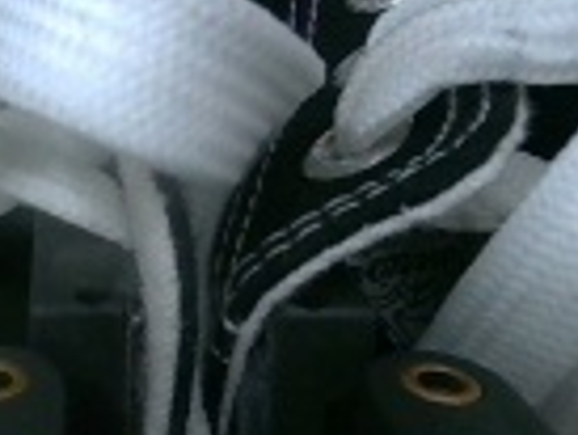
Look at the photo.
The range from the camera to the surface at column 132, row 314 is 8.2 cm.
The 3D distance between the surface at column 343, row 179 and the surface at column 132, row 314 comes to 2.5 cm.
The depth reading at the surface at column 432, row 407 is 7.4 cm.
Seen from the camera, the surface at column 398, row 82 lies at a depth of 9.1 cm.
